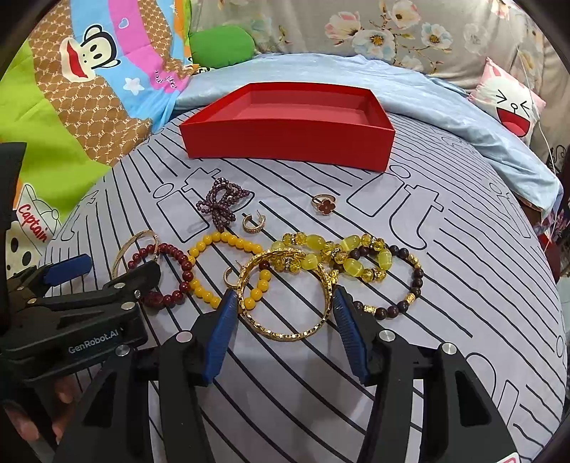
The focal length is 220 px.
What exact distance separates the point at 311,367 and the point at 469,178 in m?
0.305

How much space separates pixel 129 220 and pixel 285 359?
0.657 ft

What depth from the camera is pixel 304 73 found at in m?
0.482

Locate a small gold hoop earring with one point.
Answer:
(230, 276)

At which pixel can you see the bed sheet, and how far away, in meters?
(321,392), 0.098 meters

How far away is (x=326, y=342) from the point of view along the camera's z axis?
0.116 meters

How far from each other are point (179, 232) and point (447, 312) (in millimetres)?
220

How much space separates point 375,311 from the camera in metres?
0.124

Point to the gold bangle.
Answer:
[285, 295]

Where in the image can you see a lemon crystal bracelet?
[331, 254]

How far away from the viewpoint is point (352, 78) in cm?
46.2

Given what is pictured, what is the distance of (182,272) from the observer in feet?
0.492

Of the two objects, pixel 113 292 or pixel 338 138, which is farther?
pixel 338 138

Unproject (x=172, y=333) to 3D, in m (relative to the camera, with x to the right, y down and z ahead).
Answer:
(-0.073, 0.060, 0.120)

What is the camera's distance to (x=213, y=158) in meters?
0.248

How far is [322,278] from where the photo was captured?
140 millimetres

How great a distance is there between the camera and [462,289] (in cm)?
12.6

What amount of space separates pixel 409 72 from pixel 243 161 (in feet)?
3.433

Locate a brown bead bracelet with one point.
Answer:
[403,281]

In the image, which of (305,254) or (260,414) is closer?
(260,414)

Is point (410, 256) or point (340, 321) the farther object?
point (410, 256)

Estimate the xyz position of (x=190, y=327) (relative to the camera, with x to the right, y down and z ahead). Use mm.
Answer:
(-61, 56, 123)
